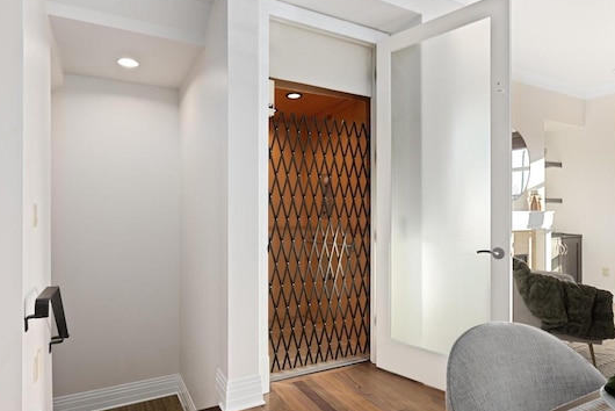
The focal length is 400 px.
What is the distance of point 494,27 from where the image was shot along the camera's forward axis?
2.17m

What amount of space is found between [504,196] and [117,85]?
2.83 metres

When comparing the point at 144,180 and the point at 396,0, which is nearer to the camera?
the point at 396,0

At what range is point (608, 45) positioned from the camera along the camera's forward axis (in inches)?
155

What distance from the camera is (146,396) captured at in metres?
3.13

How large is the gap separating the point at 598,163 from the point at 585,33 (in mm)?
2345

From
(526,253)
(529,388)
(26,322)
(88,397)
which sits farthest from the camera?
(526,253)

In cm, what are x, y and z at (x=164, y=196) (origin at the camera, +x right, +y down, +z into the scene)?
(-118, -7, 328)

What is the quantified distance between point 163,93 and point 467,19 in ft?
7.54

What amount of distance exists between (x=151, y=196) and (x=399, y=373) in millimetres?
2284

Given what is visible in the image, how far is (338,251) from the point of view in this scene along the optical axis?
305 centimetres

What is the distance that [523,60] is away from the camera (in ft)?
14.1

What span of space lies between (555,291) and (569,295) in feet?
0.41

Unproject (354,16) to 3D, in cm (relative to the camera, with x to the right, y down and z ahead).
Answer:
(30, -123, 268)

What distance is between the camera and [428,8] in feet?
8.82

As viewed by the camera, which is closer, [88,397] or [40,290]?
[40,290]

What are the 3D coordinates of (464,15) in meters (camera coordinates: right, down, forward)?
(0.87, -1.05, 2.29)

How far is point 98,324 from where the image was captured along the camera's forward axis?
3.00 m

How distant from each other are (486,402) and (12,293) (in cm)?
162

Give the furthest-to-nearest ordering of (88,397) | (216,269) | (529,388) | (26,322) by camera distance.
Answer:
1. (88,397)
2. (216,269)
3. (26,322)
4. (529,388)

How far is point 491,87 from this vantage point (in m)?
2.21

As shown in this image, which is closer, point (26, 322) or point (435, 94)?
point (26, 322)

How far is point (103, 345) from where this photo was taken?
3.01m
